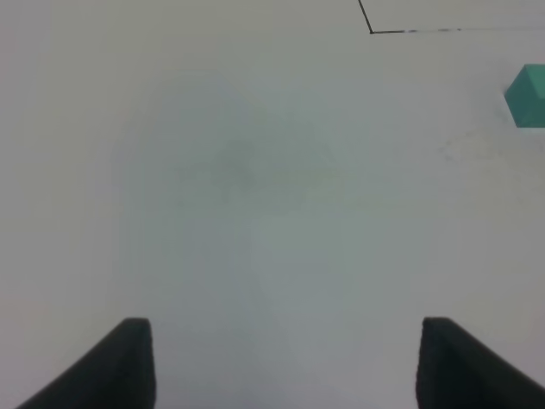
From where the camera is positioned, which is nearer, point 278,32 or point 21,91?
point 21,91

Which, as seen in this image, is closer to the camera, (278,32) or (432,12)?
(278,32)

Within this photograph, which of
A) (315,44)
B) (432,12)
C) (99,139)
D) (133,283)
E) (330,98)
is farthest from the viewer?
(432,12)

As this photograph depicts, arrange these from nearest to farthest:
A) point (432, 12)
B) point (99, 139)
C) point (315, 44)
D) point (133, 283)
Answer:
point (133, 283) < point (99, 139) < point (315, 44) < point (432, 12)

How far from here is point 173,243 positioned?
1.265 ft

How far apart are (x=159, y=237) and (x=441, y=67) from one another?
1.025 feet

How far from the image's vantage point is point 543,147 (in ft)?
1.51

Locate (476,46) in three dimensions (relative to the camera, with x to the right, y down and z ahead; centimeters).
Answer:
(20.2, -15.7, 52.4)

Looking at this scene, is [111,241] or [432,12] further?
[432,12]

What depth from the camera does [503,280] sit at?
39.1 cm

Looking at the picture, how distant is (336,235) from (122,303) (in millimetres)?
163

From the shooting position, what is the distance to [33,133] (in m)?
0.43

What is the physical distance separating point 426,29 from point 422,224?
0.755 feet

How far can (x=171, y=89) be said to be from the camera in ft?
1.52

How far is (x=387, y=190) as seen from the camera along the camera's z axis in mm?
426

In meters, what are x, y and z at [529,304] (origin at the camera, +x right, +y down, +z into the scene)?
(0.185, 0.072, 0.383)

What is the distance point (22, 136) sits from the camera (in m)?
0.42

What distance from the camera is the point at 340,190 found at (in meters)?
0.42

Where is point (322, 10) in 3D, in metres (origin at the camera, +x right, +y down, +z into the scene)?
(0.051, -0.197, 0.536)

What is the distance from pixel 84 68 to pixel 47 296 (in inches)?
8.43

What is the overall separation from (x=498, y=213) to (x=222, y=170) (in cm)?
22.3

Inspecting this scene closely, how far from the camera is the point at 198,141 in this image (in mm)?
437

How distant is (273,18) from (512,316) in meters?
0.35
